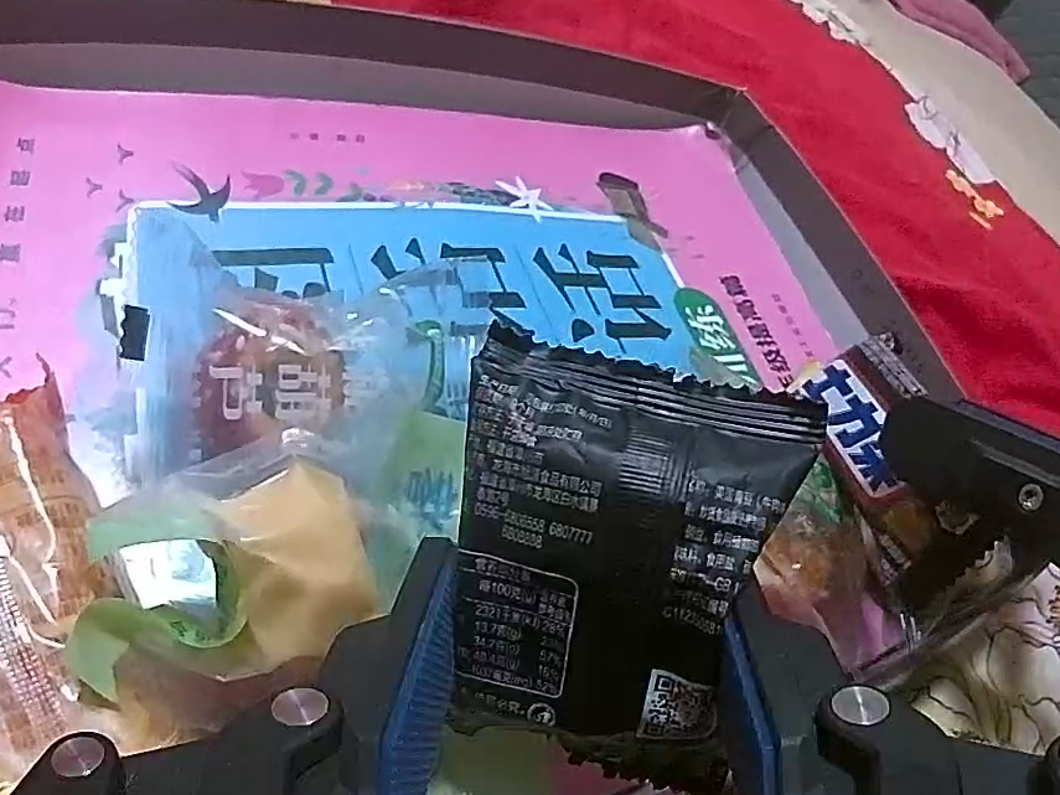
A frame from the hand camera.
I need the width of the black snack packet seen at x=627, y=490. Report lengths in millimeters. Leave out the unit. 40
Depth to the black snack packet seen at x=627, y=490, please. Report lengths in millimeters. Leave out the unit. 102
